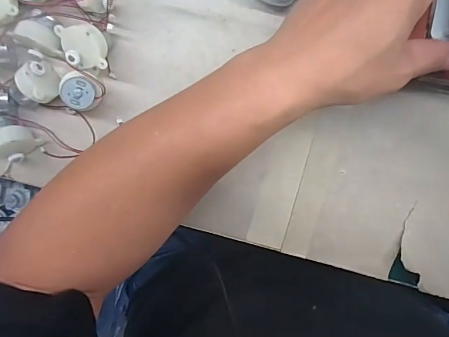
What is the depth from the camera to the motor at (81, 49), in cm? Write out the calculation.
Opposite edges: (61, 46), (108, 46)
Physical size across the view ≈ 3.7 cm
Size in the image = 108 - 61 = 47 px
Focal length ≈ 370 px
Distance = focal length * physical size / size in the image = 370 * 3.7 / 47 = 29.1 cm
